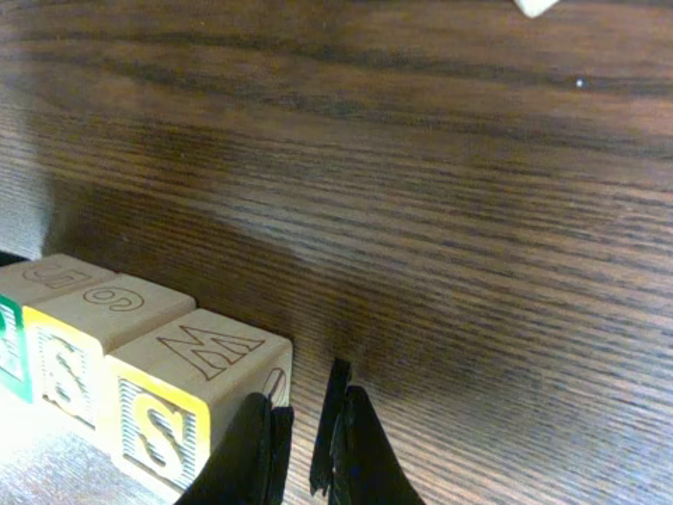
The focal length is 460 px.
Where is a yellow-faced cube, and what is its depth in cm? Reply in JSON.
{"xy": [184, 372], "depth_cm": 9.3}
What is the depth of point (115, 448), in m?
0.10
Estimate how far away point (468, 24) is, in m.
0.08
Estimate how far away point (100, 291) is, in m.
0.12
